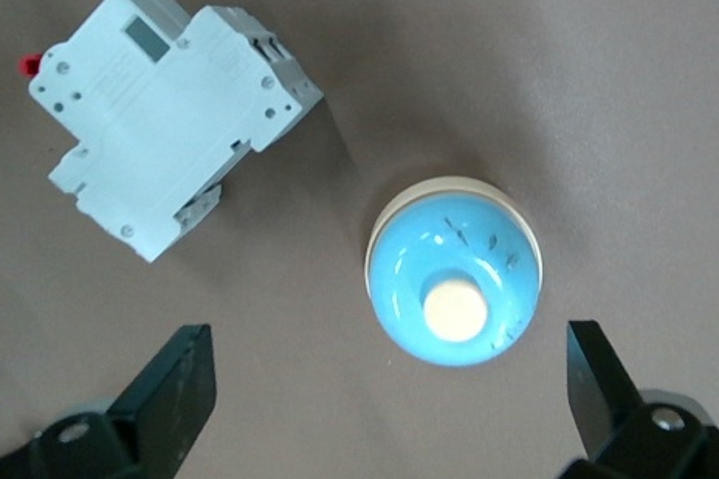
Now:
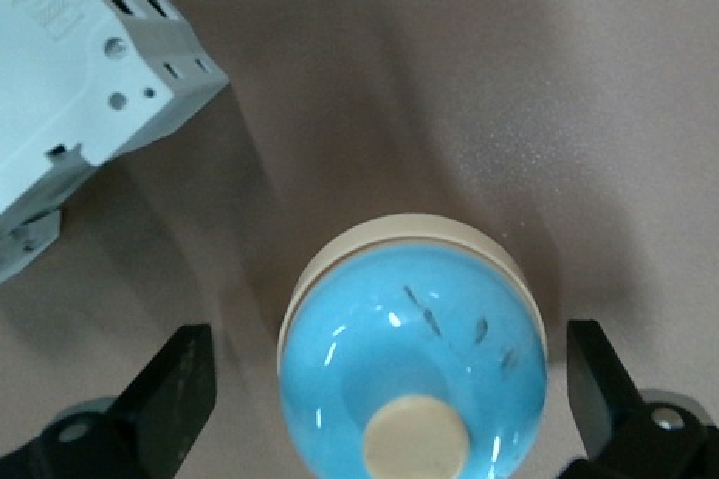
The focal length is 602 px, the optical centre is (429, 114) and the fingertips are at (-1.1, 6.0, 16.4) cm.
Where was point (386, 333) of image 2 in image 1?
[434, 247]
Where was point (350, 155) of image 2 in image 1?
[404, 138]
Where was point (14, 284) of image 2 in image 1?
[197, 231]
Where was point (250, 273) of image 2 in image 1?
[342, 220]
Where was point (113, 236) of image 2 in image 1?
[255, 199]
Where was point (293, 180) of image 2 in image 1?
[368, 157]
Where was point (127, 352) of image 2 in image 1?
[268, 274]
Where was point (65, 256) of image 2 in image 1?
[225, 213]
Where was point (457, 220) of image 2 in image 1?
[476, 179]
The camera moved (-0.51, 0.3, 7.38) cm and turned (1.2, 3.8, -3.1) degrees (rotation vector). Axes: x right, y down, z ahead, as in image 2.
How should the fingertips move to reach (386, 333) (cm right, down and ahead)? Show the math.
Match in image 1: (434, 247)
Lens distortion: small
With the camera's turn undone = (434, 247) rotated by (-1.2, -3.8, 3.1) degrees = (386, 260)
Disparity in y = 260 − 333 = -73 px
Pixels from centre = 260 − 114 = 146 px
Depth = (focal length × move down − pixels from centre × move ahead) / disparity = (602 × 0.3 − 146 × 7.38) / (-73) = (180.6 − 1077.48) / (-73) = -896.88 / (-73) = 12.3 cm
Right of the camera = (x − centre x) × depth / focal length = (386 − 429) × 12.3 / 602 = -0.9 cm
Down from the camera = (y − centre y) × depth / focal length = (333 − 114) × 12.3 / 602 = 4.5 cm
From the fingertips = (right, down, depth) − fingertips = (-0.9, 4.5, 12.3) − (-1.1, 6.0, 16.4) = (0.2, -1.5, -4.1) cm
If I closed now, would that point be between the fingertips? no
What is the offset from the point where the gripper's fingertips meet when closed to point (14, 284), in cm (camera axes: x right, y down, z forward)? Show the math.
Match in image 1: (197, 231)
Lens distortion: small
With the camera's turn undone = (197, 231) rotated by (-1.2, -3.8, 3.1) degrees = (142, 233)
Disparity in x = 142 − 14 = 128 px
Pixels from centre = 142 − 429 = -287 px
Depth = (focal length × move right − pixels from centre × move ahead) / disparity = (602 × (-0.51) − (-287) × 7.38) / 128 = (-307.02 − (-2118.06)) / 128 = 1811.04 / 128 = 14.1 cm
Right of the camera ≈ -9.9 cm
Down from the camera ≈ 4.0 cm
From the fingertips = (right, down, depth) − fingertips = (-9.9, 4.0, 14.1) − (-1.1, 6.0, 16.4) = (-8.8, -2.0, -2.3) cm
If I closed now, would that point be between the fingertips? no
